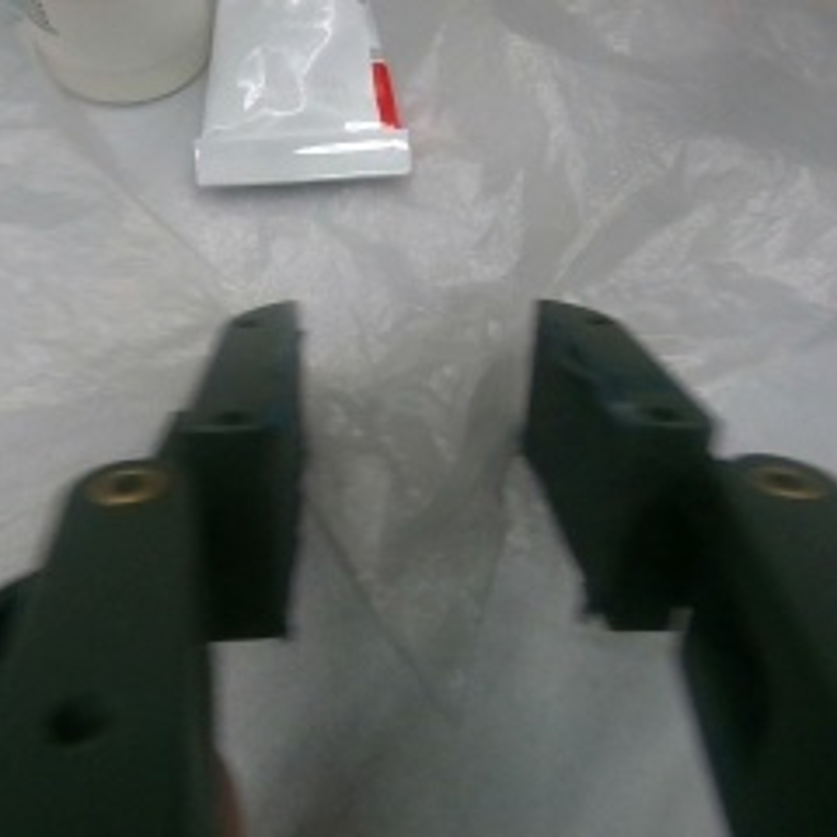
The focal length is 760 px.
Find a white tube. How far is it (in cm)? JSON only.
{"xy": [301, 92], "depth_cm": 12.4}
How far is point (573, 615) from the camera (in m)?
0.096
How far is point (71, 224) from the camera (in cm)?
11.9
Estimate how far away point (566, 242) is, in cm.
12.0
